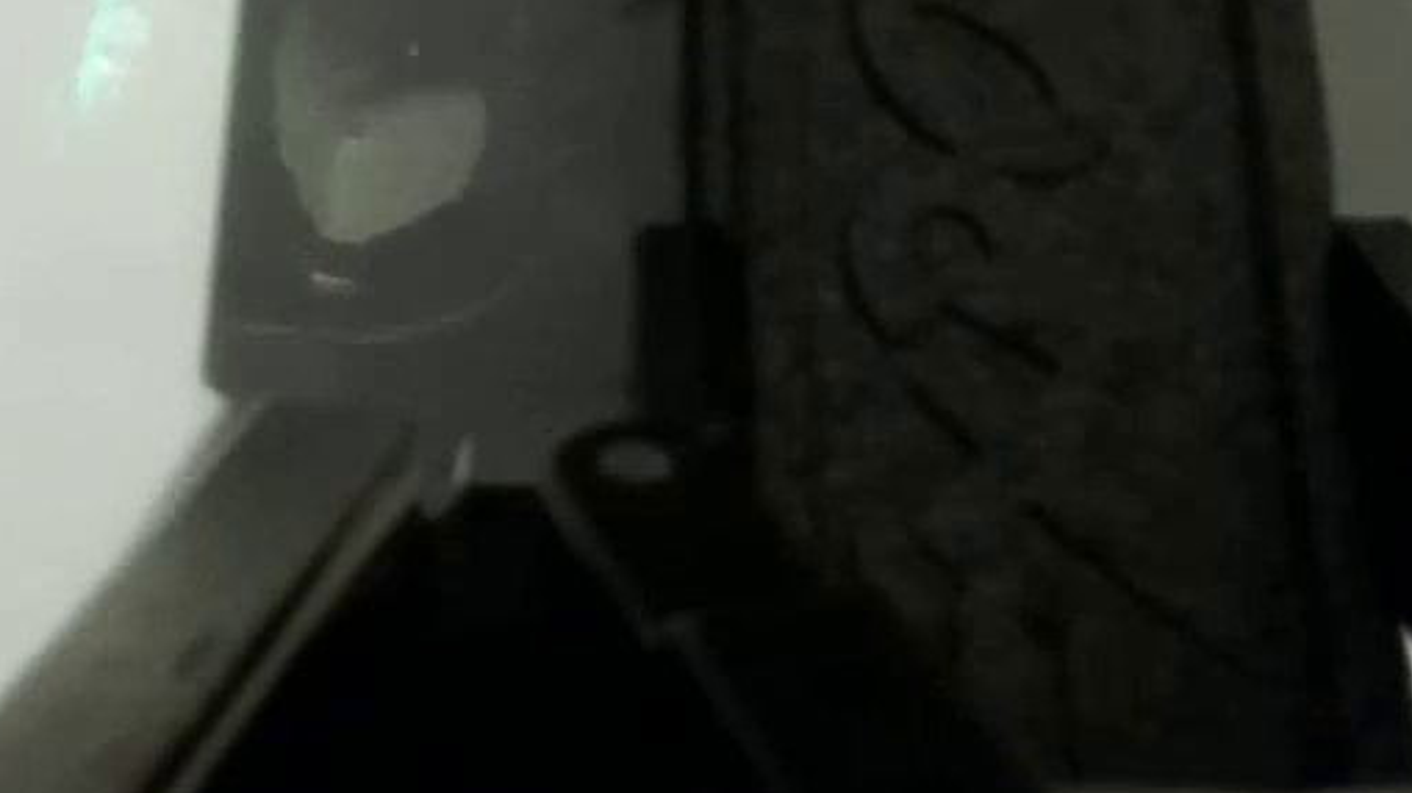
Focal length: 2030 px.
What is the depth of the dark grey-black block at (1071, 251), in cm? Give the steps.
Physical size ≈ 4.8 cm
Opposite edges: (727, 302), (1331, 214)
Size in the image = sqrt((1331 - 727)^2 + (302 - 214)^2) = 610 px
Distance from the camera = focal length * physical size / size in the image = 2030 * 4.8 / 610 = 16.0 cm
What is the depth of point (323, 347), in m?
0.188
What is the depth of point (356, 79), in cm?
19.7
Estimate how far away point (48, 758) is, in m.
0.095
